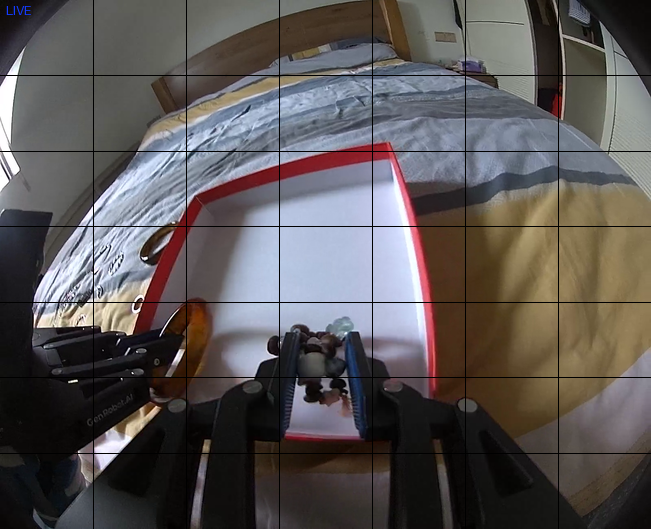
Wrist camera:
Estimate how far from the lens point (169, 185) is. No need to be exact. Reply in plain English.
43 centimeters or so.
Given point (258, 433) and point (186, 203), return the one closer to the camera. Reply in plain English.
Should be point (258, 433).
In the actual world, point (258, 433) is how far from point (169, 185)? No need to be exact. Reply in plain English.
Somewhere around 52 centimeters.
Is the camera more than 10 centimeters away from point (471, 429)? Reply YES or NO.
NO
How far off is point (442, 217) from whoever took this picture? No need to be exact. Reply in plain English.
About 18 centimeters from the camera.
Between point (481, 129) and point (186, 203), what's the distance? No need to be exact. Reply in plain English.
It's about 45 centimeters.
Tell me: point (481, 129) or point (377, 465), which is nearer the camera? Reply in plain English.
That's point (377, 465).
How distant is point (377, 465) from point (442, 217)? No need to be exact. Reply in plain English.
Straight line: 17 centimeters.
